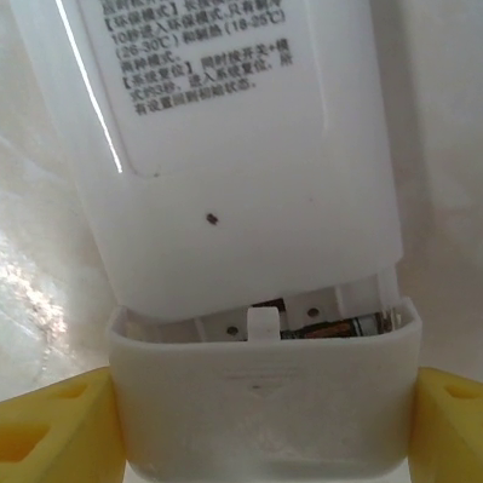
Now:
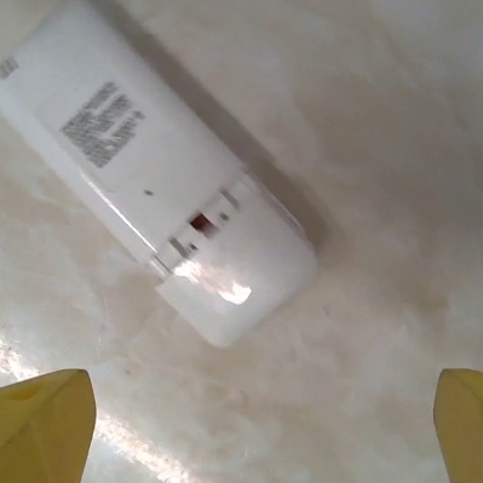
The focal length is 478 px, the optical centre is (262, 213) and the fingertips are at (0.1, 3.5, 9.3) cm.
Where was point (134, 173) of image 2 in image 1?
[206, 165]
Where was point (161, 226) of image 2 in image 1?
[201, 290]
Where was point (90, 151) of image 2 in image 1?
[132, 65]
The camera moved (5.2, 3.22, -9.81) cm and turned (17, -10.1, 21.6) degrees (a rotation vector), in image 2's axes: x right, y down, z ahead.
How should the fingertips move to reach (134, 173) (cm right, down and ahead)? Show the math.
Same point in image 1: (206, 165)
Lens distortion: small
Without the rotation = (206, 165) rotated by (-17, 10.1, -21.6) degrees = (302, 314)
Disparity in x = 302 - 134 = 168 px
Pixels from centre = 302 - 262 = 40 px
Depth = (focal length * move right - pixels from centre * move ahead) / disparity = (478 * 5.2 - 40 * (-9.81)) / 168 = (2485.6 - (-392.4)) / 168 = 2878 / 168 = 17.1 cm
Right of the camera = (x - centre x) * depth / focal length = (134 - 262) * 17.1 / 478 = -4.6 cm
Down from the camera = (y - centre y) * depth / focal length = (173 - 213) * 17.1 / 478 = -1.4 cm
From the fingertips = (right, down, depth) - fingertips = (-4.6, -1.4, 17.1) - (0.1, 3.5, 9.3) = (-4.7, -4.9, 7.8) cm
Between the fingers? no
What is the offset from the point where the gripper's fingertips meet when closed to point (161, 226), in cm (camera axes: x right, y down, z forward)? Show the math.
Same point in image 1: (201, 290)
Lens distortion: small
Without the rotation = (201, 290) rotated by (-17, 10.1, -21.6) degrees = (347, 447)
Disparity in y = 447 - 226 = 221 px
Pixels from centre = 447 - 213 = 234 px
Depth = (focal length * move down - pixels from centre * move ahead) / disparity = (478 * 3.22 - 234 * (-9.81)) / 221 = (1539.16 - (-2295.54)) / 221 = 3834.7 / 221 = 17.4 cm
Right of the camera = (x - centre x) * depth / focal length = (161 - 262) * 17.4 / 478 = -3.7 cm
Down from the camera = (y - centre y) * depth / focal length = (226 - 213) * 17.4 / 478 = 0.5 cm
From the fingertips = (right, down, depth) - fingertips = (-3.7, 0.5, 17.4) - (0.1, 3.5, 9.3) = (-3.8, -3.0, 8.1) cm
Between the fingers? no
